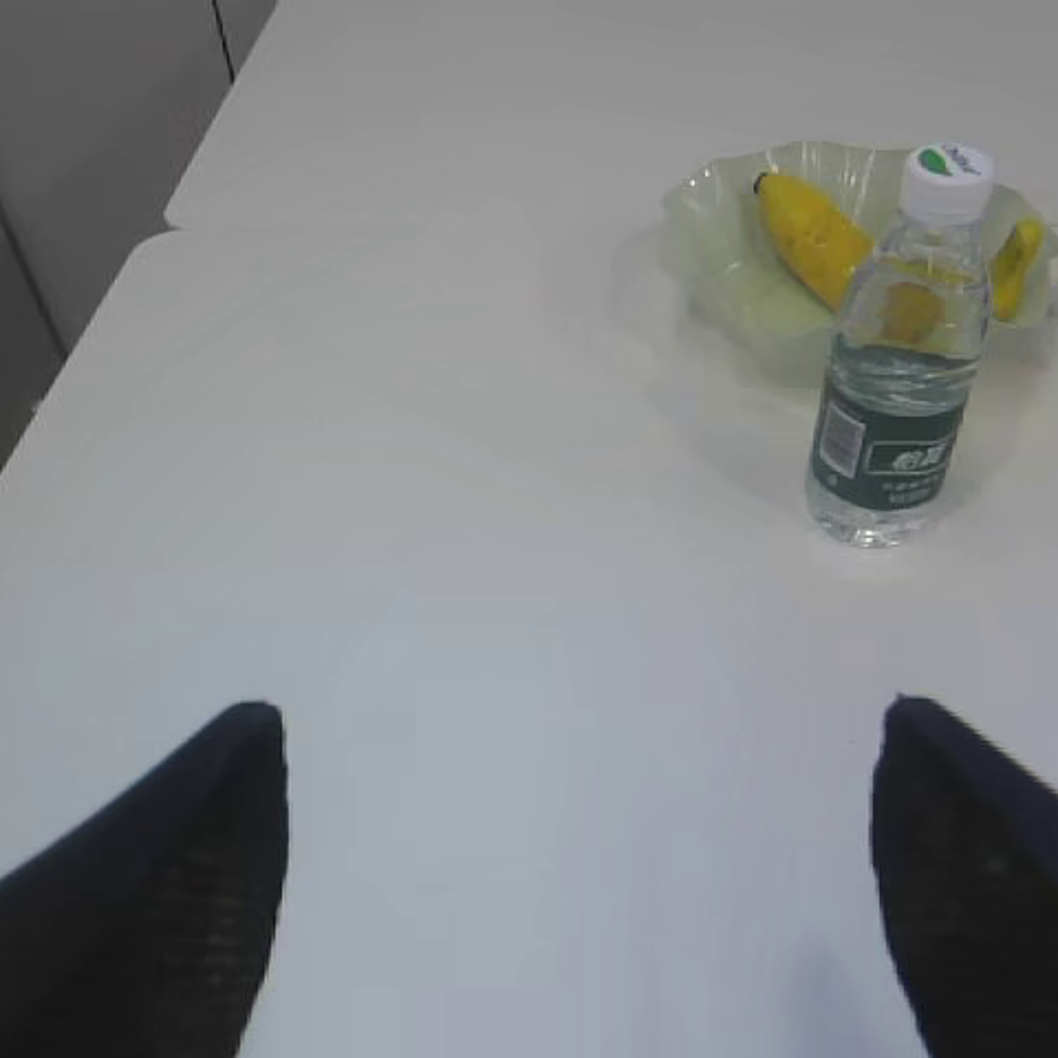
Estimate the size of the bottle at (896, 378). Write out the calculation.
Actual size: about 17.8 cm
Edge pixels: (849, 543), (964, 147)
Apparent size = sqrt((964 - 849)^2 + (543 - 147)^2) = 412 px
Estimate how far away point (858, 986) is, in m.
0.357
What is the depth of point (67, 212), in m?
1.442
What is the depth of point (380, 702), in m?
0.442
